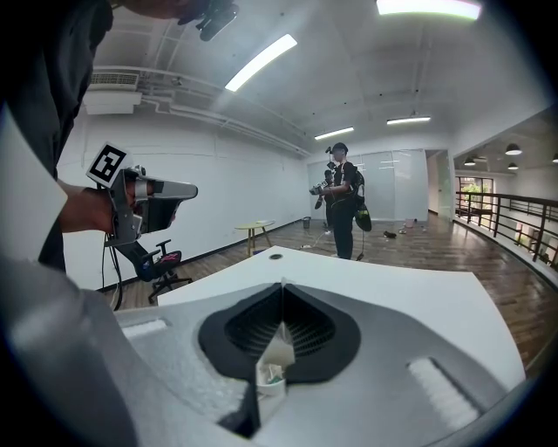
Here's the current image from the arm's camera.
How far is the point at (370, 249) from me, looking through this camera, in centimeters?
Around 198.2 centimeters
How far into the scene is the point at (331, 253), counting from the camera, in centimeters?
Around 205.2 centimeters
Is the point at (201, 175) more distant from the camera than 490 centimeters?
No
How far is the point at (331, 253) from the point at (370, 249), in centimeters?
Around 67.3 centimeters
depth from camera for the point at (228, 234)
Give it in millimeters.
Around 2671 millimeters
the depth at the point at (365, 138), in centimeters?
Around 336.4 centimeters
